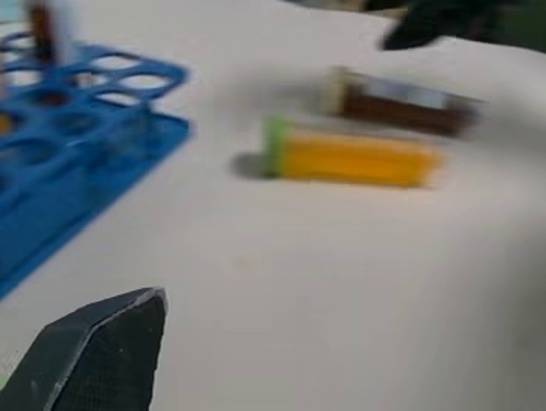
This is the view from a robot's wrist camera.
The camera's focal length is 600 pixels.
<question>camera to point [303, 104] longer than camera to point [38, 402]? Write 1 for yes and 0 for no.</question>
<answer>1</answer>
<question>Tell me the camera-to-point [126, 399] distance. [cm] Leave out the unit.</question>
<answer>8.2</answer>
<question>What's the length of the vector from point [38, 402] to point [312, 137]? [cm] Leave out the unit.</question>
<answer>31.7</answer>
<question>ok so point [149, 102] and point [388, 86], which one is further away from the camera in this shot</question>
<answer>point [388, 86]</answer>
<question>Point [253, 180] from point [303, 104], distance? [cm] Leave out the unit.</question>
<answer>12.0</answer>
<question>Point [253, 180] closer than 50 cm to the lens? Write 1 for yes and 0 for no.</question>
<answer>1</answer>
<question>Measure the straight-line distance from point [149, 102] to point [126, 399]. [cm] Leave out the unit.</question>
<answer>28.8</answer>
